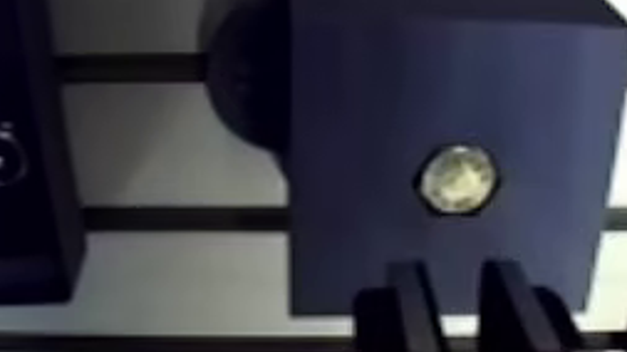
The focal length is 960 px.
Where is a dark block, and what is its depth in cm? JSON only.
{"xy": [464, 48], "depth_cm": 19.4}
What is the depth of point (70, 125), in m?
0.278
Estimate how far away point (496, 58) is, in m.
0.195
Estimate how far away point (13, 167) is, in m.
0.266
